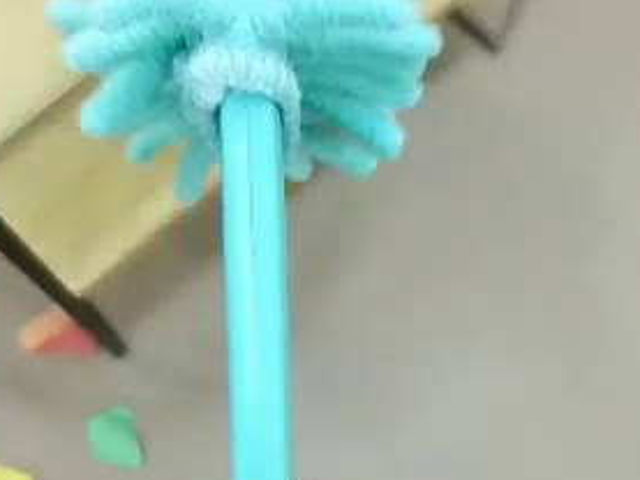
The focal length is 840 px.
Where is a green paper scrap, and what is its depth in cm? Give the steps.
Position in the image: (114, 430)
Edge pixels: (115, 407), (115, 465)
Size in pixels = 465 - 407 = 58 px
Real size ~ 4.3 cm
Distance from the camera = focal length * real size / size in pixels = 840 * 4.3 / 58 = 62.3 cm
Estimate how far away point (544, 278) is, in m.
0.621
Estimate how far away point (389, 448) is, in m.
0.598
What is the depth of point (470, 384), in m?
0.605
